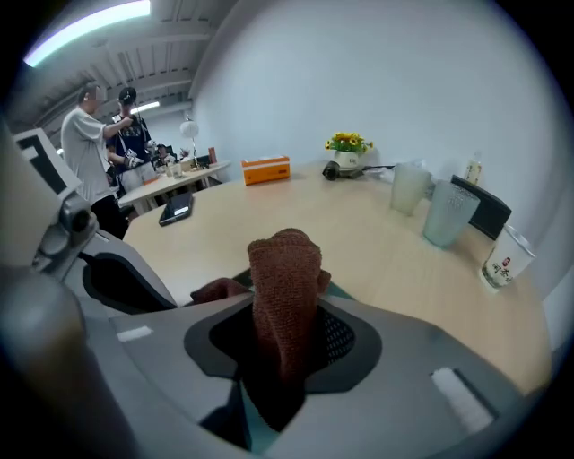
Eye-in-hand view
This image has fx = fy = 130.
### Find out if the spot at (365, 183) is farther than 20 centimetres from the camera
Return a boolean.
True

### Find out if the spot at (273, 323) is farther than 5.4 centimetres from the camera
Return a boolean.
True

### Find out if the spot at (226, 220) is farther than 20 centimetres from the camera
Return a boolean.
True

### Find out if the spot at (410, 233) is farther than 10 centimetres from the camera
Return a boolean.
True

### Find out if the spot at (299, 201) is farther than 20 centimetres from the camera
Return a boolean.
True

